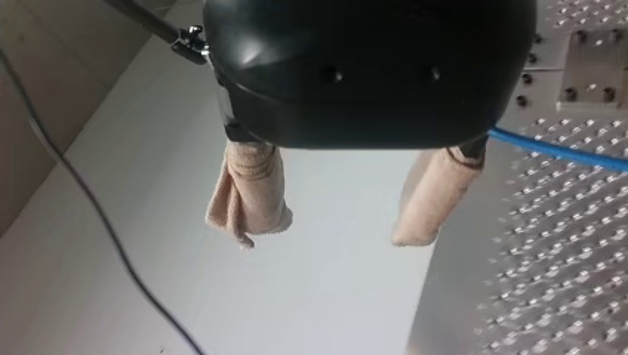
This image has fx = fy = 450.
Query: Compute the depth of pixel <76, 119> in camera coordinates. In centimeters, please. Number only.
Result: 215
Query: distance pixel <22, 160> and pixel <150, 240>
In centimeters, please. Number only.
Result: 85
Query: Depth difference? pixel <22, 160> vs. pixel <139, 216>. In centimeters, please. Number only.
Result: 29
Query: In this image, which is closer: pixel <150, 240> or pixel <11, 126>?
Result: pixel <150, 240>
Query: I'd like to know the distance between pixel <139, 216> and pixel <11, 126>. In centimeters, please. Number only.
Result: 77
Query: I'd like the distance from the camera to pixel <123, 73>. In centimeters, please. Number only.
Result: 237
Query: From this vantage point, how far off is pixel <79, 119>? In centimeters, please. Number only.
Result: 217
